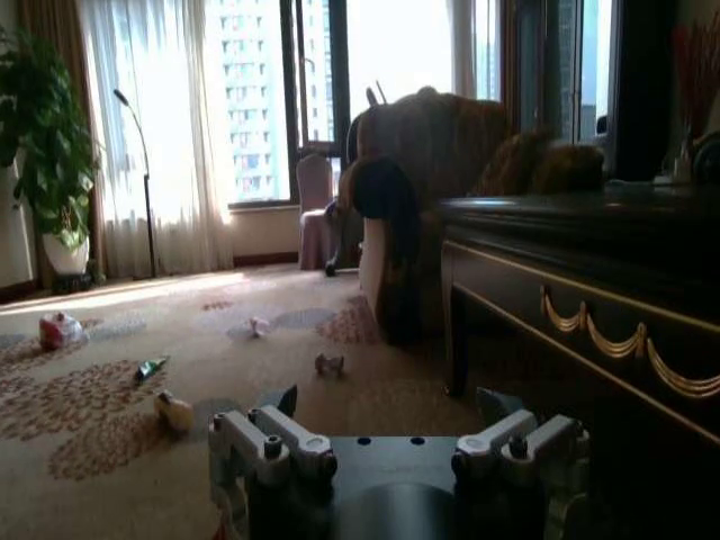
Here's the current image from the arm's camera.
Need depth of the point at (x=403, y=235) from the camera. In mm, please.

About 1612 mm.

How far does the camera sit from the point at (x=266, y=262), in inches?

Its depth is about 159.3 in.

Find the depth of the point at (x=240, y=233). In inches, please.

I'd say 158.2 in.

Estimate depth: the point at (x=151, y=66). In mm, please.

Its depth is about 3686 mm.

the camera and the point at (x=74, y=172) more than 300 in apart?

No.

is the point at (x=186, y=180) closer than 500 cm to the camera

Yes.

